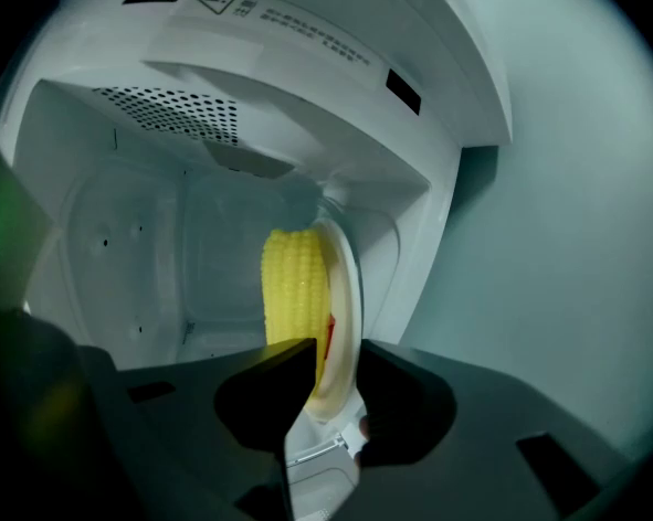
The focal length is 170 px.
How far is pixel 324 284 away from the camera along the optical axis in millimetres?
106

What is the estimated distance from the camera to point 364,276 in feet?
0.338

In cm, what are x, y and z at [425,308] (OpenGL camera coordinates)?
(7.2, -3.5, -10.7)

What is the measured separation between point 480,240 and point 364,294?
0.081 m

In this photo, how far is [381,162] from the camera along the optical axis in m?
0.071

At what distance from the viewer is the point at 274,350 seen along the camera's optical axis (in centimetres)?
7.5

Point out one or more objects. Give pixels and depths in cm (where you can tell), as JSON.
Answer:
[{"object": "cream round plate", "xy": [343, 310]}, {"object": "white box-shaped microwave", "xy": [147, 256]}, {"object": "yellow corn cob", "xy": [291, 285], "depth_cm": 10.3}]

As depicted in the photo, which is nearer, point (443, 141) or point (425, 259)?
point (443, 141)

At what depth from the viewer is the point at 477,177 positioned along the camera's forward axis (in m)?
0.079

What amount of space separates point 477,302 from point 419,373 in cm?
6.6

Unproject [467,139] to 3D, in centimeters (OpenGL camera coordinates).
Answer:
(8.3, 7.2, -6.6)

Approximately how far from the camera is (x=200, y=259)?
250 mm

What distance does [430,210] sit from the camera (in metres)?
0.077

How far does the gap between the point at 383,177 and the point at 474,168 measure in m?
0.068

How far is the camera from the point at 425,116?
0.175 feet

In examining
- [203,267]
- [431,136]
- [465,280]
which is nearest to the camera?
[431,136]

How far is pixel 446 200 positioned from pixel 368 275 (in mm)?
65

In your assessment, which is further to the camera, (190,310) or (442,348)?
(190,310)
